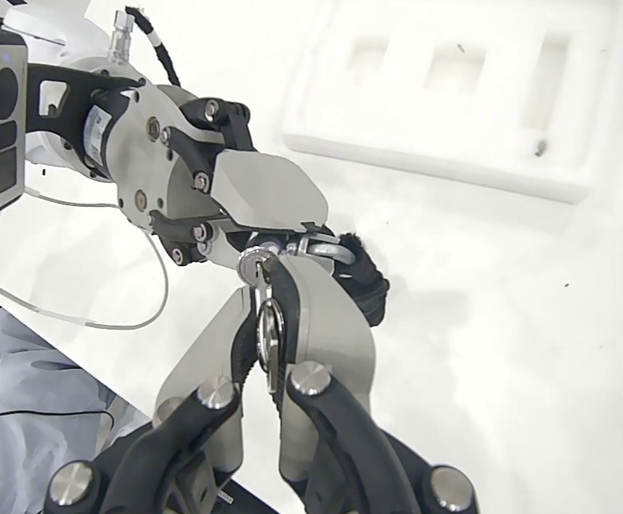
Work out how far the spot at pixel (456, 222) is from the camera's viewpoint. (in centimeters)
40cm.
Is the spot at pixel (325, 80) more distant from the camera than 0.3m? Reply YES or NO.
YES.
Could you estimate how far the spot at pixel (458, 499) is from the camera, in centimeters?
7cm.
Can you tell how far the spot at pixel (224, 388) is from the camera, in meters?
0.08m.
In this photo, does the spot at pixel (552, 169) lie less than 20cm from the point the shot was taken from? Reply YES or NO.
NO.
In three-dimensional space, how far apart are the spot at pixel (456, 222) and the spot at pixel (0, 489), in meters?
0.90m.
